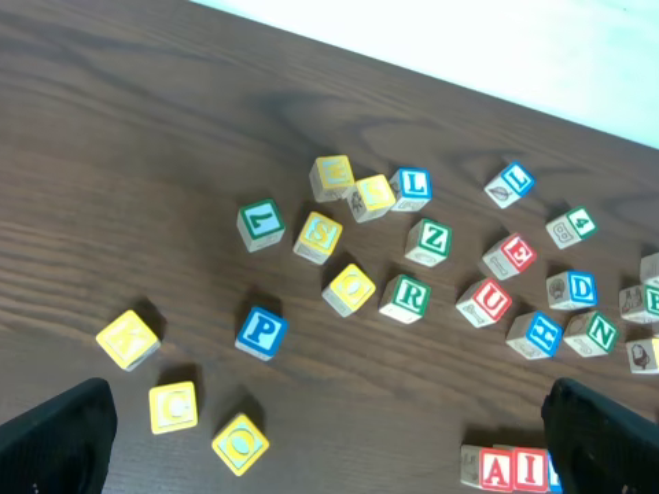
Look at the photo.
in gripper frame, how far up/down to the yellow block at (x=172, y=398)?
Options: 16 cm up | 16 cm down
16 cm down
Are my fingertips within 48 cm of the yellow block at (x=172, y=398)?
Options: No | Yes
Yes
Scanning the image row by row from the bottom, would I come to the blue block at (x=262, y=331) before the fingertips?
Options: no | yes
no
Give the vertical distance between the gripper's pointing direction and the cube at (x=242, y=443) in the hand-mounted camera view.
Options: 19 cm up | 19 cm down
19 cm down
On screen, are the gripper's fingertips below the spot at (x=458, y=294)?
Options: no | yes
yes
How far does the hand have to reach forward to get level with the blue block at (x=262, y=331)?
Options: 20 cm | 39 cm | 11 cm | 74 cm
20 cm
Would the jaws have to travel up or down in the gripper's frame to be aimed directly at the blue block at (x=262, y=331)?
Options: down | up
down
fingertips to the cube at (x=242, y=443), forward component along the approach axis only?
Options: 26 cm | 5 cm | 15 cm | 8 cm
15 cm
